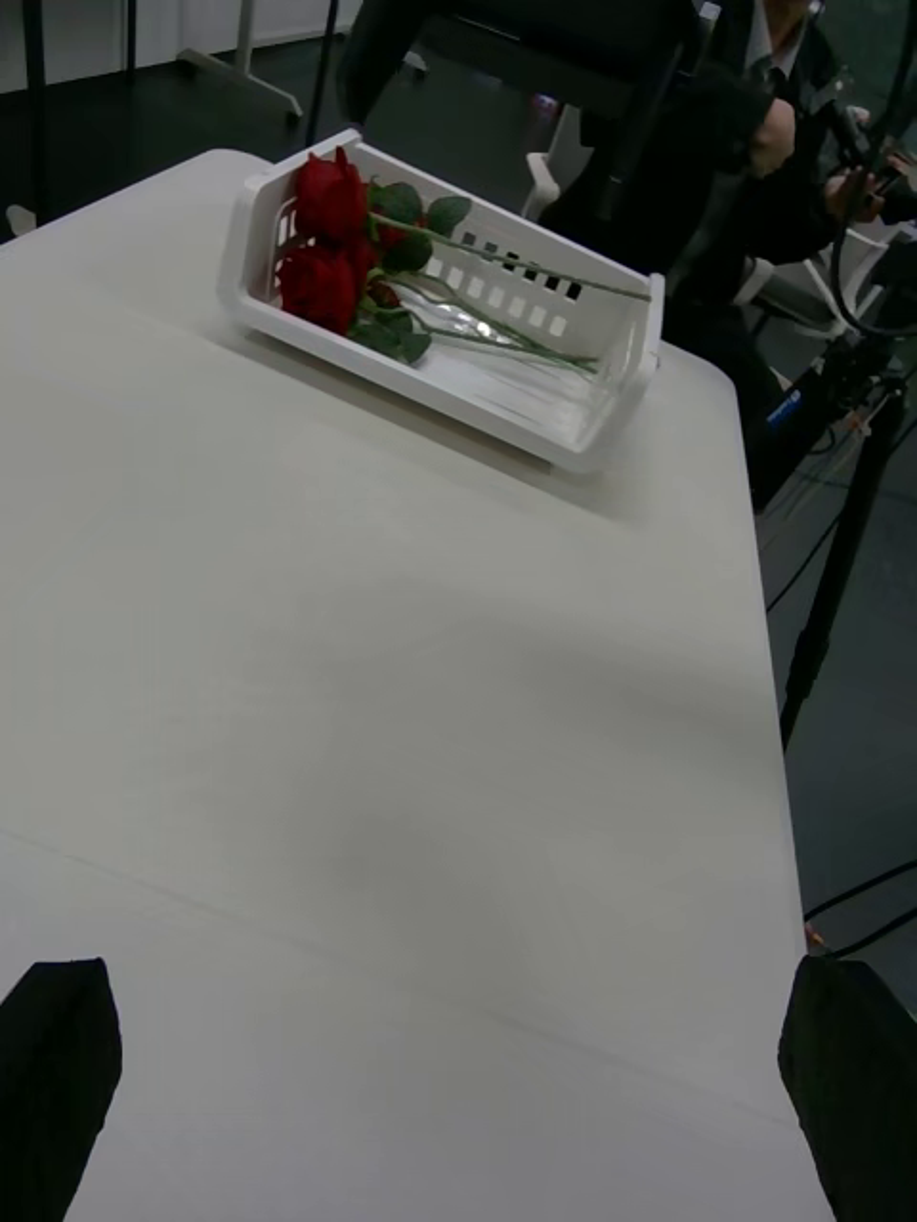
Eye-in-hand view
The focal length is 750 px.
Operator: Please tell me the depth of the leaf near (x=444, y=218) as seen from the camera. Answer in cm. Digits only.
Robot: 79.1
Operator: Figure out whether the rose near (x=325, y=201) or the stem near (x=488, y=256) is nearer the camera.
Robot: rose
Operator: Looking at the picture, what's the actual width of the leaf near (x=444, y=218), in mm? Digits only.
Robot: 38
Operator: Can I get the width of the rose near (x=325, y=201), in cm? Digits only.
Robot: 6.2
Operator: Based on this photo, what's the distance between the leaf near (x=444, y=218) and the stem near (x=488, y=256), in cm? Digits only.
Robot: 6.0
